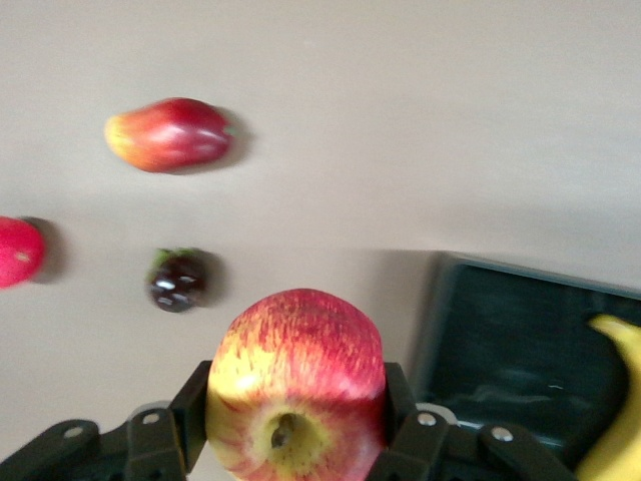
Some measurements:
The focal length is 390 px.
(1) How far away does the box at <521, 331> sit from the point where this was shot? (Unit: centimeters) Tell me briefly.
Solution: Somewhere near 39.2 centimetres.
(2) So how much further back is the spot at <174, 348> than the spot at <507, 223>, then? (Unit: centimeters) Tell me briefly.
Solution: It's 5.9 centimetres farther away.
(3) What's the depth to the spot at <232, 211>? (Unit: centimeters) Tell me briefly.
Solution: About 40.6 centimetres from the camera.
(4) What distance is the spot at <25, 82> from the camera at? (Unit: centimeters) Tell me briefly.
Solution: 40.8 centimetres from the camera.
(5) How far away from the viewer does the small dark round fruit at <179, 281> sit? (Unit: centimeters) Tell me briefly.
Solution: Close to 37.2 centimetres.
(6) What's the range from the camera to the spot at <322, 73>? (Unit: centimeters) Tell me briefly.
Solution: I'd say 37.6 centimetres.
(7) Camera-to-spot at <18, 198> range? (Unit: centimeters) Tell me briefly.
Solution: Depth: 42.9 centimetres.
